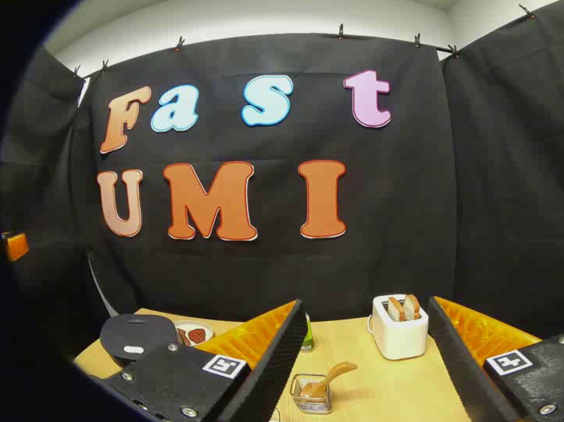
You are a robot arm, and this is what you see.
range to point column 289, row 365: 11.0 cm
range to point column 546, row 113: 36.1 cm
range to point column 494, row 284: 59.3 cm
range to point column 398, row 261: 84.3 cm
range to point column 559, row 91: 28.6 cm
